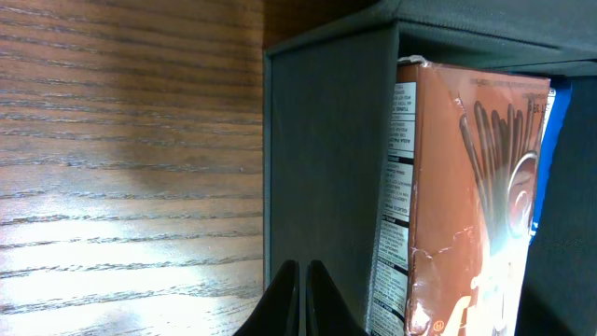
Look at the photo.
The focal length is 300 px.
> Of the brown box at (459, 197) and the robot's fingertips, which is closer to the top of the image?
the brown box at (459, 197)
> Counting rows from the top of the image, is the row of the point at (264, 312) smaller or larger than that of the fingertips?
larger
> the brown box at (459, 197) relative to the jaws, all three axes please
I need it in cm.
right 4.7 centimetres, then up 2.5 centimetres, then forward 0.5 centimetres
